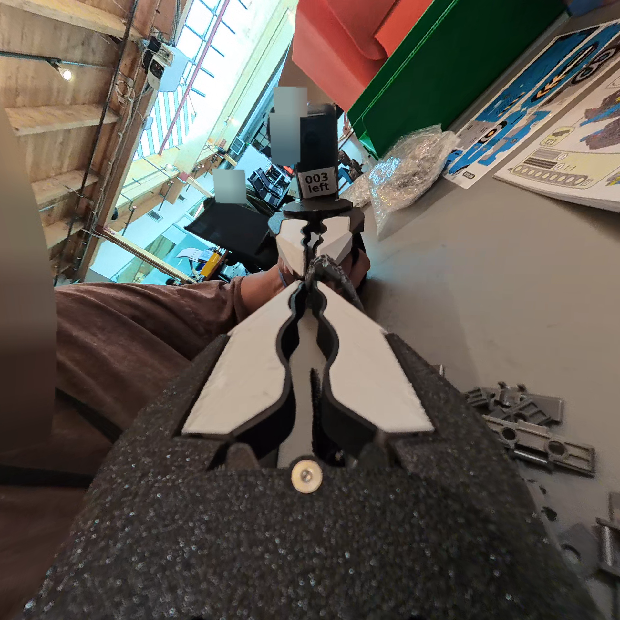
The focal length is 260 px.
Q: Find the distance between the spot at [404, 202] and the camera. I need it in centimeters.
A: approximately 30.8 cm
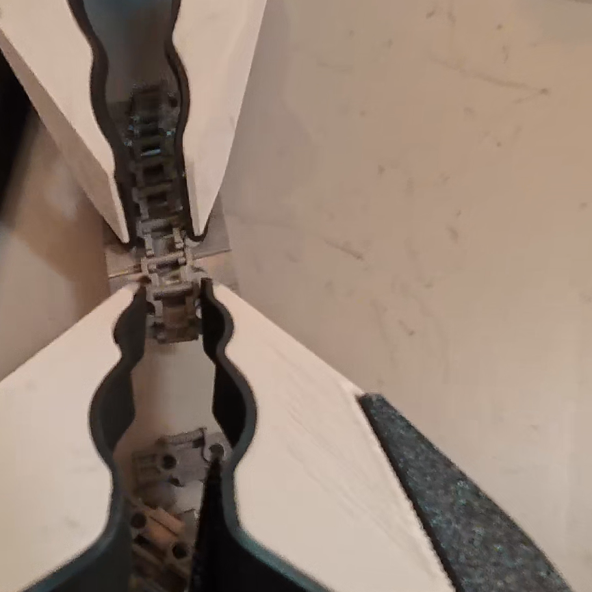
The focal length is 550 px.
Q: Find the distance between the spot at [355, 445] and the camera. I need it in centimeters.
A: approximately 8.6 cm
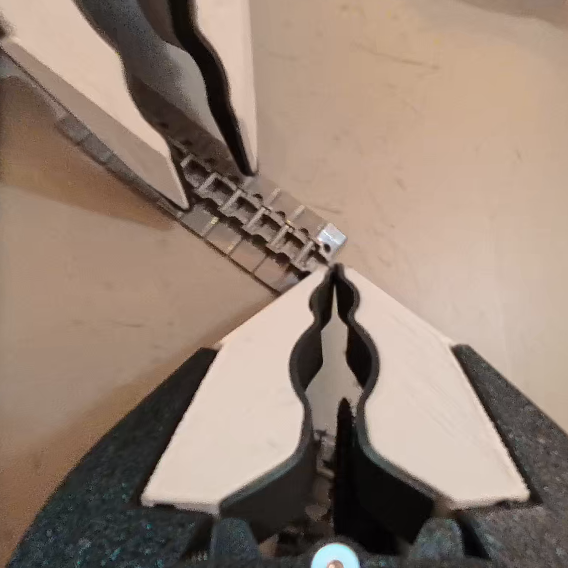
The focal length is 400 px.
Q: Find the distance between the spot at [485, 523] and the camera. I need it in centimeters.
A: approximately 5.4 cm
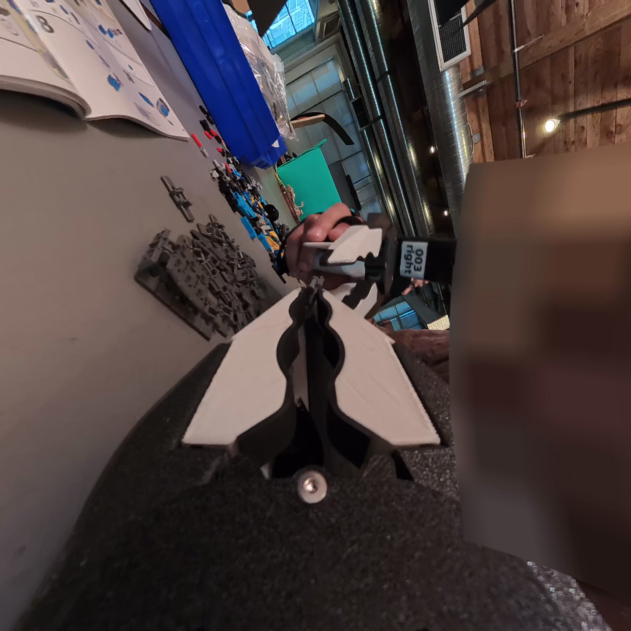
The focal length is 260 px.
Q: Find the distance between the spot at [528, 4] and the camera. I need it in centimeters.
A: approximately 252.2 cm
